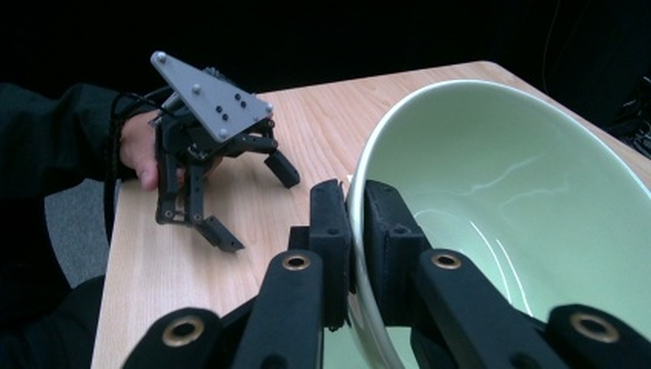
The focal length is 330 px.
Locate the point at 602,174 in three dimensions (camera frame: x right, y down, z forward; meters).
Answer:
(0.098, -0.003, 0.117)

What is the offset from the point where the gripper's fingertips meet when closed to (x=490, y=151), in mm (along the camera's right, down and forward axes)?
(64, -21, 33)

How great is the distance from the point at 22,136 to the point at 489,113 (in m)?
0.388

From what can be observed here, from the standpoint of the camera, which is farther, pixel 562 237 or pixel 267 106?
pixel 267 106

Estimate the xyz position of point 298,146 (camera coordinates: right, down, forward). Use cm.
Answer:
(-3.3, -4.6, 41.4)

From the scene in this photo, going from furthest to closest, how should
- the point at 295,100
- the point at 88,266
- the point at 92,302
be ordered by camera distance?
the point at 88,266 → the point at 295,100 → the point at 92,302

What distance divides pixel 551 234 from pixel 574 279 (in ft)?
0.063

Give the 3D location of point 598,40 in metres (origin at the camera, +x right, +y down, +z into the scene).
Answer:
(1.060, -0.557, 1.287)

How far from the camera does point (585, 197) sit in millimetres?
125

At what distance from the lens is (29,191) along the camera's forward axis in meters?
0.331

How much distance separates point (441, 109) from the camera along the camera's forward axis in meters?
0.129

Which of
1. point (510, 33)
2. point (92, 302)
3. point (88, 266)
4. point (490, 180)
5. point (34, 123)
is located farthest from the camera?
point (510, 33)

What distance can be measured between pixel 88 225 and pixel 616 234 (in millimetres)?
1382

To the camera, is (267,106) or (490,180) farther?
(267,106)

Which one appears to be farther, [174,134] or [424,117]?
[174,134]

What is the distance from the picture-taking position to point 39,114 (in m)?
0.310

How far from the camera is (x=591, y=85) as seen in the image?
4.471ft

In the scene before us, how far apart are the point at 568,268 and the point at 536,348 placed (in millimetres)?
110

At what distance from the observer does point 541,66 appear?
1441 millimetres

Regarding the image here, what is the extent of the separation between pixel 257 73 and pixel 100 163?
801 mm

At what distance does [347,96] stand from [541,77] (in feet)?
4.552

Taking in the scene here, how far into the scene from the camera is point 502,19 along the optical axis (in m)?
1.270

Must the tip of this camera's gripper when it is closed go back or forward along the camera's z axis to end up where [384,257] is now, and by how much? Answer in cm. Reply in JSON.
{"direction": "back", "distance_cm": 4.1}

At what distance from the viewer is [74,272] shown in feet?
3.324

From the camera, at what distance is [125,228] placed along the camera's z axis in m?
0.323

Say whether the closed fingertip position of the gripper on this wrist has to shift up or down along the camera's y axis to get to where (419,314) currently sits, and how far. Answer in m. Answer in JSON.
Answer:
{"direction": "down", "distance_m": 0.019}

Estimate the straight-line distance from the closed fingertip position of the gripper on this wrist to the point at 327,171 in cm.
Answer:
27.0
